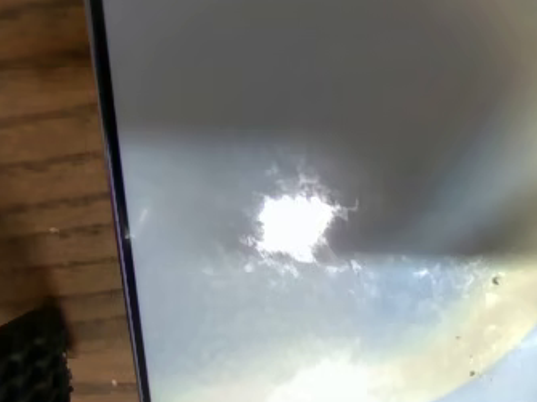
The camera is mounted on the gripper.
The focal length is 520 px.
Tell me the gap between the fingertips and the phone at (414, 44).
approx 5.8 centimetres
